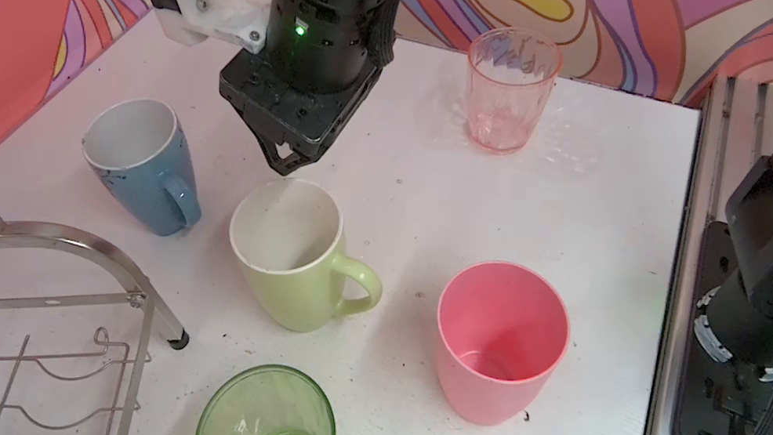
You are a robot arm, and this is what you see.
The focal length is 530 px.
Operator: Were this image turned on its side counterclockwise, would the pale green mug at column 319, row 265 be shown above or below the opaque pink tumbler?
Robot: Below
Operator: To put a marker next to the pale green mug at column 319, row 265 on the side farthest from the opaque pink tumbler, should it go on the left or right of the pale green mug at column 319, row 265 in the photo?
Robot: Left
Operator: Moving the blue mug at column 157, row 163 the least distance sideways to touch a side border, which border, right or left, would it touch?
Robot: Left
